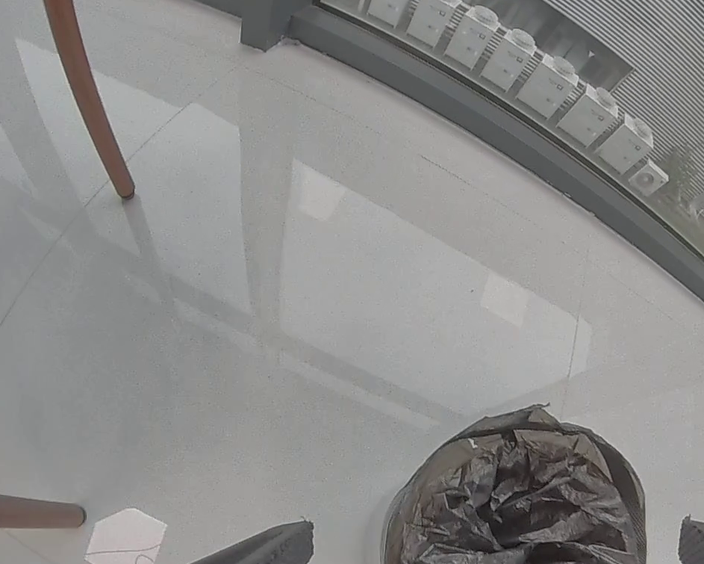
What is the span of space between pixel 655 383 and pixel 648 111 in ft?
1.837

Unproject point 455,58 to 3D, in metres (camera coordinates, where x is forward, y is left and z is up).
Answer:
(0.737, -0.182, 0.463)

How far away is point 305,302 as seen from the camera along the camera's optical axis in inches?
21.21

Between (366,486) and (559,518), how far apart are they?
25.1 centimetres

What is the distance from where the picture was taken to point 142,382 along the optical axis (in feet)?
1.502

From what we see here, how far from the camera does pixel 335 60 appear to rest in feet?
2.550

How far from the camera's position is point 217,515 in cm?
40.3

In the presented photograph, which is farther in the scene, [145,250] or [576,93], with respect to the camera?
[576,93]

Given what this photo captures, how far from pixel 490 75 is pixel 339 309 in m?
0.573

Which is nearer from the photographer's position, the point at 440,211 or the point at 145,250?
the point at 145,250

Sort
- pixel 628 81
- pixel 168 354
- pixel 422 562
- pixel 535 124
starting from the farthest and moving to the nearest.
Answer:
pixel 535 124 → pixel 628 81 → pixel 168 354 → pixel 422 562

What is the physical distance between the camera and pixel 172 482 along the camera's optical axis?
412 millimetres

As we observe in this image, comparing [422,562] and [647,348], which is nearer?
[422,562]

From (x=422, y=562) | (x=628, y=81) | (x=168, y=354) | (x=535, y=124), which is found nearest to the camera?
(x=422, y=562)

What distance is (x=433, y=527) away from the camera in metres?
0.229

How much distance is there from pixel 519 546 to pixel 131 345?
1.574ft

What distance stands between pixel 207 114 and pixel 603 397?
83.0cm

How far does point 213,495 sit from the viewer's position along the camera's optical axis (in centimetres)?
41.3

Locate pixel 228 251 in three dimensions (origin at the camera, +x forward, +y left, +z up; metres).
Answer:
(0.553, 0.170, 0.043)

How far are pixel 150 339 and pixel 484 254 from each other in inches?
20.03

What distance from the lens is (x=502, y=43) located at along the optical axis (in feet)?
2.202

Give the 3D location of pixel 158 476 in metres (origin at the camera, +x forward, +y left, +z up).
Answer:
(0.412, 0.233, -0.207)

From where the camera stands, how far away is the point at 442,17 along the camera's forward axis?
0.689 m
